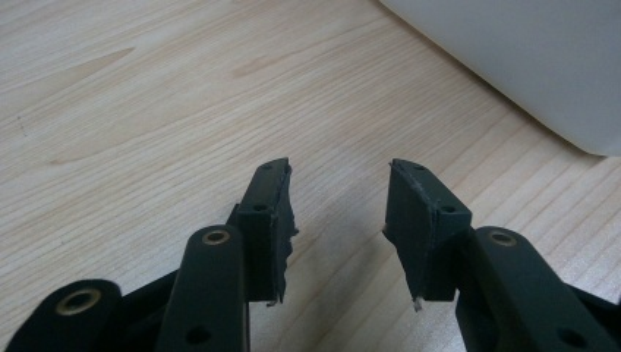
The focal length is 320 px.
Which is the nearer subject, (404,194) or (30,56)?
(404,194)

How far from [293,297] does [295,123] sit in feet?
0.244

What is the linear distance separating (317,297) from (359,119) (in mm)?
79

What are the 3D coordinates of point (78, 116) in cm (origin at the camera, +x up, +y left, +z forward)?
(2.9, 11.2, 15.3)

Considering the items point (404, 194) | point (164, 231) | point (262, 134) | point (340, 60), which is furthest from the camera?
point (340, 60)

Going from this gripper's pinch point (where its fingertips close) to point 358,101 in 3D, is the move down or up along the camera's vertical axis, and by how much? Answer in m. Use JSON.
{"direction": "up", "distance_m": 0.037}

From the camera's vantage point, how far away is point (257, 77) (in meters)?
0.161

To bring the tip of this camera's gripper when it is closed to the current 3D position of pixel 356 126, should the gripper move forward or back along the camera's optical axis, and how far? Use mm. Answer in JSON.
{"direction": "forward", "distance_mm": 31}

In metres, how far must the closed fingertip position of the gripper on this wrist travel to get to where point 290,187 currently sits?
0.025

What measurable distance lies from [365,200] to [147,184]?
91 mm

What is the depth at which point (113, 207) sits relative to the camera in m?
0.128

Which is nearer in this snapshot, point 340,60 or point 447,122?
point 447,122

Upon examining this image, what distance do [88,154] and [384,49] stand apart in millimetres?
152

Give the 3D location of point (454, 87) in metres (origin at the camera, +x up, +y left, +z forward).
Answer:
(0.043, -0.069, 0.152)

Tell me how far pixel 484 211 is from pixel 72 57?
0.219 meters

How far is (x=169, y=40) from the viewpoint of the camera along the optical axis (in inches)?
6.98

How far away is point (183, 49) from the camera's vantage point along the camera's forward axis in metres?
0.173

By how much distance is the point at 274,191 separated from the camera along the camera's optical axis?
3.21 inches

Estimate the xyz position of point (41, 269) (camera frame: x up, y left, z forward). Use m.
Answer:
(-0.035, 0.100, 0.117)

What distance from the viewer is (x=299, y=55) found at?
0.548ft

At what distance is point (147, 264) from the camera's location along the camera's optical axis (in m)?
0.117

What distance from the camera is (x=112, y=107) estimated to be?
0.155 meters

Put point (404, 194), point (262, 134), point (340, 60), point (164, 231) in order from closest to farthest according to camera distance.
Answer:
point (404, 194) → point (164, 231) → point (262, 134) → point (340, 60)

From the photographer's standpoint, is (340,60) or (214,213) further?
(340,60)

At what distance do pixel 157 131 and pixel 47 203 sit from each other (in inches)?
2.06

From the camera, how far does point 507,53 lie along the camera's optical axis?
0.430 ft

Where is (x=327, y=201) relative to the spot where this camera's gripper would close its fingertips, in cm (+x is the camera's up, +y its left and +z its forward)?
(-0.8, 0.3, 1.4)
